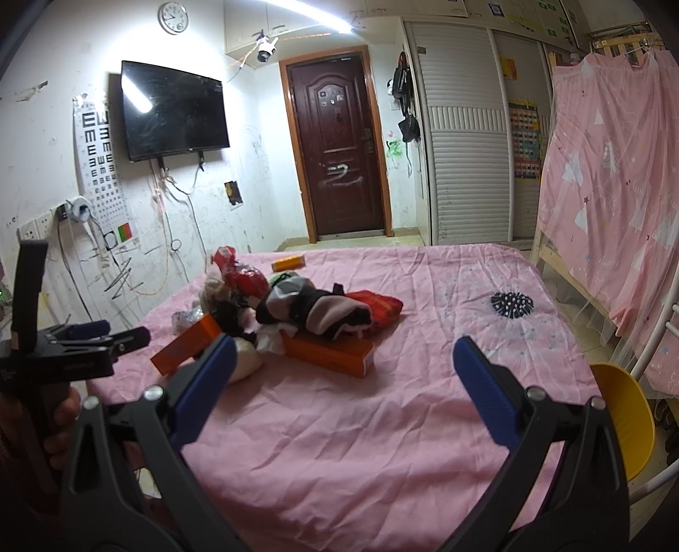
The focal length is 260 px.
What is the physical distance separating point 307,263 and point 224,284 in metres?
0.20

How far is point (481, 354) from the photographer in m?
0.09

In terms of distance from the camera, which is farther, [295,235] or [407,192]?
[295,235]

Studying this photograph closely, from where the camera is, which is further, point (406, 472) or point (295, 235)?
point (295, 235)

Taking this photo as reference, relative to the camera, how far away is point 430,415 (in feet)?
0.51

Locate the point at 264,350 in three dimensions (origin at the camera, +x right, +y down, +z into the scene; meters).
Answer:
(-0.069, 0.072, 0.213)

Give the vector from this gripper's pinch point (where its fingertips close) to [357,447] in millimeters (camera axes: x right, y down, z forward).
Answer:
(8, 82, 13)

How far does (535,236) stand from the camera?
140.8 centimetres

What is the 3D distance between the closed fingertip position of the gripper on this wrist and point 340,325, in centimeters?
7.4

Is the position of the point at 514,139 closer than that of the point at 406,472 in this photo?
No

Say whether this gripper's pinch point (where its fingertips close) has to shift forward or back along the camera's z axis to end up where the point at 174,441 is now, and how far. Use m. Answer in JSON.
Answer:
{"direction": "back", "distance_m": 0.080}

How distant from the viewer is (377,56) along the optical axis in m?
1.91

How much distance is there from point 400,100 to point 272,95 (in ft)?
4.25

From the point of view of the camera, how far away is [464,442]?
0.13m

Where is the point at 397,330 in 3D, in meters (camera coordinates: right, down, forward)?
(0.053, 0.063, 0.254)

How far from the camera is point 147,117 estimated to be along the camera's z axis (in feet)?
2.78

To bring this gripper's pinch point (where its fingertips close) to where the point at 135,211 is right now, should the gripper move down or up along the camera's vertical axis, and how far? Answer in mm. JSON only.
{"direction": "up", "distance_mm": 300}

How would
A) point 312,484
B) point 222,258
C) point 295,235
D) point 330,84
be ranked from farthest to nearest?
point 295,235 > point 330,84 > point 222,258 > point 312,484

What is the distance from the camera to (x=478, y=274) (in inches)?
12.62

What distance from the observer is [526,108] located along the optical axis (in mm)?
1486

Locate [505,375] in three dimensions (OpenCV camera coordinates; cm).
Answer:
(5.8, 3.9, 7.5)

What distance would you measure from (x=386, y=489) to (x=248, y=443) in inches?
3.98

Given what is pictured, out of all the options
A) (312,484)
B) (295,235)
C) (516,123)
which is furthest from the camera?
(295,235)

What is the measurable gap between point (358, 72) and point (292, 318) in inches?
109.69

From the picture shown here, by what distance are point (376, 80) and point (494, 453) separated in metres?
2.73

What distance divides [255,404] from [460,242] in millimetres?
2179

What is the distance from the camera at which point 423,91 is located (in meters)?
1.56
